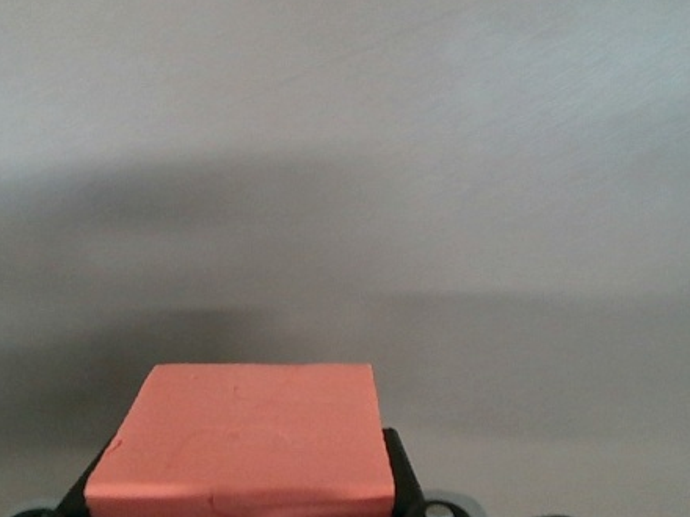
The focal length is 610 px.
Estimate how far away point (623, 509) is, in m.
0.279
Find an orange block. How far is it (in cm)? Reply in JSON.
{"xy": [240, 486], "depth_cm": 12.1}
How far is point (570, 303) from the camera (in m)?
0.267
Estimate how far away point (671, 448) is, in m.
0.272
